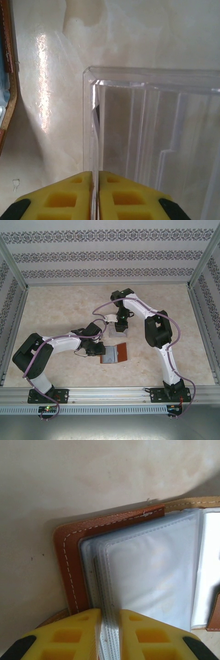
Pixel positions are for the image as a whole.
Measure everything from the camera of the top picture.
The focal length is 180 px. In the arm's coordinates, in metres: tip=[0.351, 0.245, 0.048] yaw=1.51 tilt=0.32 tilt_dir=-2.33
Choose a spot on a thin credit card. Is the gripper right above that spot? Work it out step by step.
Thin credit card: at (95, 119)
Going straight down, the gripper lands at: (107, 148)
Gap right in the image ≈ -0.009 m
Gap up in the image ≈ 0.020 m
Image right, in the arm's axes = (cos(yaw), sin(yaw)) = (cos(1.51), sin(1.51)) = (0.061, 0.998)
Image up, in the arm's axes = (-sin(yaw), cos(yaw)) = (-0.998, 0.061)
Move = gap right × image right + gap up × image up = -0.009 × (0.061, 0.998) + 0.020 × (-0.998, 0.061) = (-0.021, -0.008) m
Goal = tip + move = (0.351, 0.245) + (-0.021, -0.008) = (0.330, 0.237) m
Length of the move = √((-0.021)² + (-0.008)²) = 0.022 m
Lined up (within 0.02 m)? 0.022 ≥ 0.02, so no
